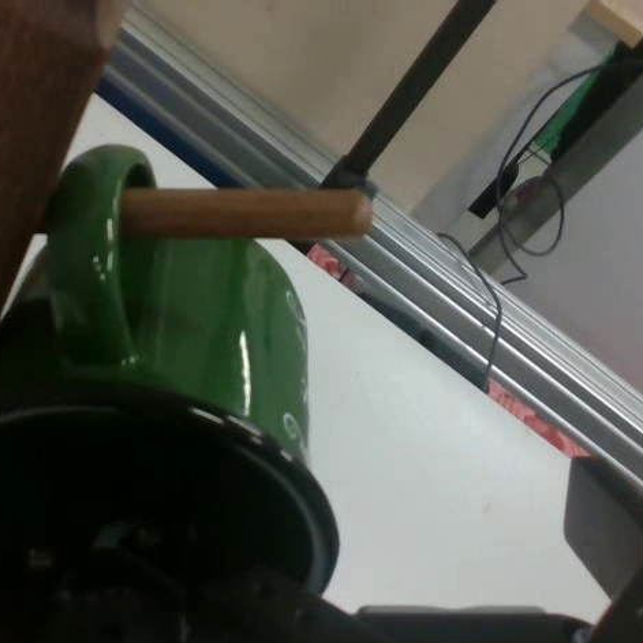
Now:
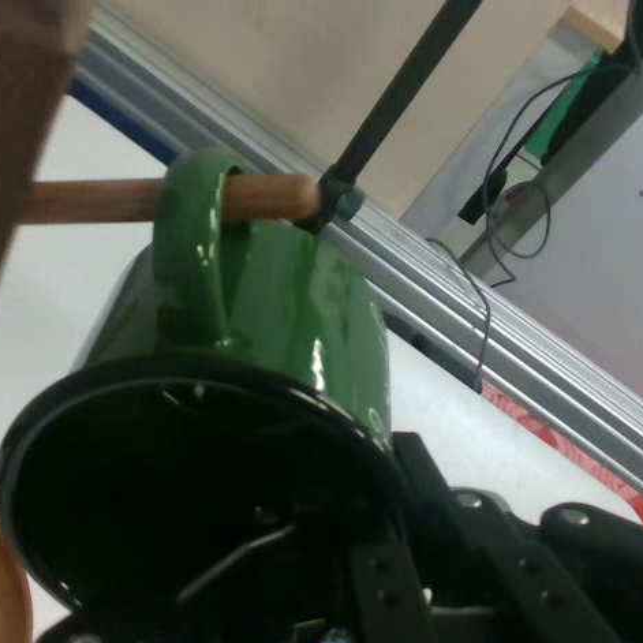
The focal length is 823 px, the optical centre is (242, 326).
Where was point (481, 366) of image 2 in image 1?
[490, 366]
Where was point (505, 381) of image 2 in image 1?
[514, 381]
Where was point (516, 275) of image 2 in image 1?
[528, 272]
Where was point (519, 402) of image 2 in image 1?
[527, 402]
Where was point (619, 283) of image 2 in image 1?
[630, 283]
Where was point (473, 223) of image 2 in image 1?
[483, 217]
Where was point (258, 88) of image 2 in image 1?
[270, 75]
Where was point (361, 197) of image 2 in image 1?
[373, 190]
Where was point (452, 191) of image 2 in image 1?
[464, 185]
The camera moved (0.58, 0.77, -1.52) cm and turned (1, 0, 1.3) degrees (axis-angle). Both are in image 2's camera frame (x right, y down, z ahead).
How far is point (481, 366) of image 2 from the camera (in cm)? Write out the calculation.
Same point in image 1: (490, 366)
Lens distortion: small
Without the rotation = (490, 366) rotated by (-1, 0, -1.3) degrees = (491, 375)
Shift in x = 491 - 481 = 10 px
Pixels from centre = 491 - 242 = 249 px
Depth = (focal length * move right - pixels from centre * move ahead) / shift = (823 * 0.58 - 249 * (-1.52)) / 10 = (477.34 - (-378.48)) / 10 = 855.82 / 10 = 85.6 cm
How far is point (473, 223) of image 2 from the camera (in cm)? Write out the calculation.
Same point in image 1: (483, 217)
Lens distortion: small
Without the rotation = (483, 217) rotated by (-1, 0, -1.3) degrees = (480, 226)
Shift in x = 480 - 473 = 7 px, too small to triangulate
Depth ~ 125.5 cm
